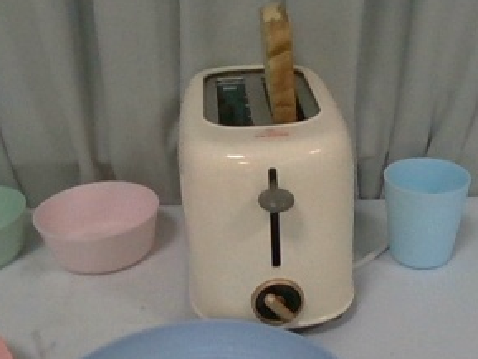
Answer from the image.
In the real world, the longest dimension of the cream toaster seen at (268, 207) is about 178 mm.
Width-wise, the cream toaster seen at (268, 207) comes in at 124 mm.
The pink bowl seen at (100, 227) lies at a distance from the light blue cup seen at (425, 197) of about 330 mm.
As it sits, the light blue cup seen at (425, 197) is 83 mm tall.
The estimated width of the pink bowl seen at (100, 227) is 115 mm.
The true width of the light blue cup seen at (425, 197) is 65 mm.
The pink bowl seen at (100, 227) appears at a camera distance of 678 mm.
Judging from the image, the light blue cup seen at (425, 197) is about 107 mm long.
